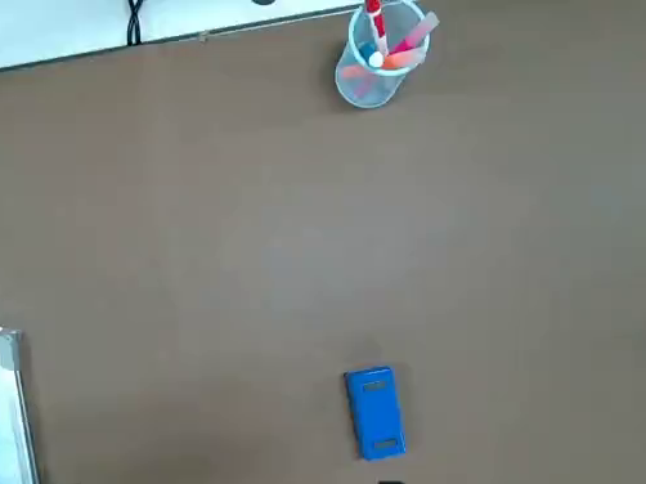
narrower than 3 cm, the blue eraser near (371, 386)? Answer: no
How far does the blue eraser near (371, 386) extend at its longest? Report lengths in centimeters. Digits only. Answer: 11.2
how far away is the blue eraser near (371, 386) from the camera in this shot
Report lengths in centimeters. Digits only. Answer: 60.0
